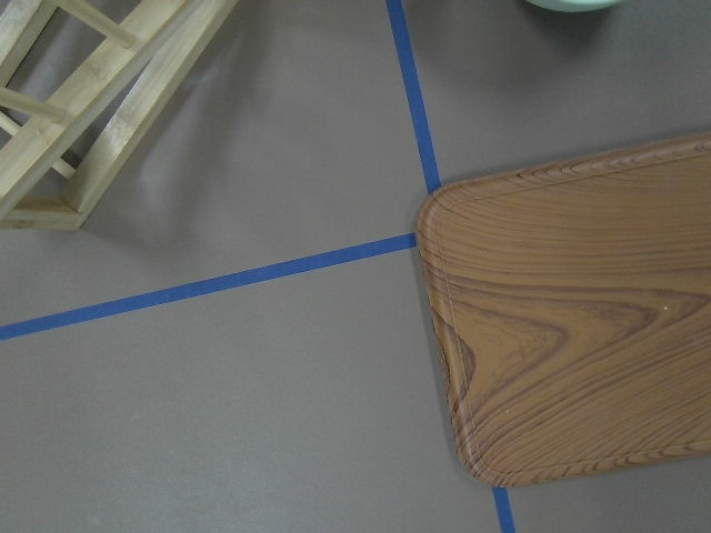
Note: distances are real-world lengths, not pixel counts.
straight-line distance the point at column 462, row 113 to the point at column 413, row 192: 6.3 centimetres
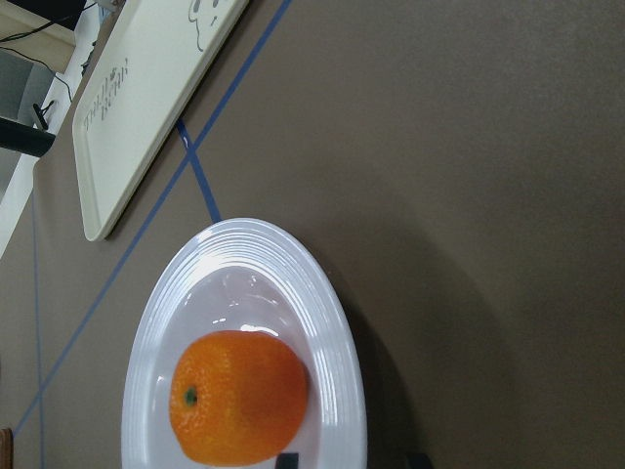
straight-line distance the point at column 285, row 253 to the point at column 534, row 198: 11.7 centimetres
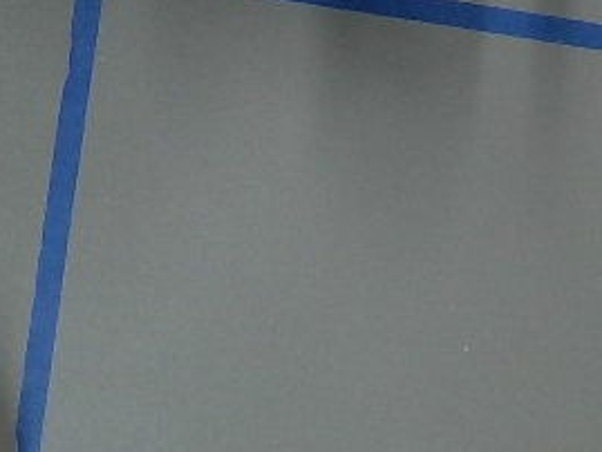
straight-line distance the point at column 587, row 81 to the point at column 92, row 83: 19.2 centimetres
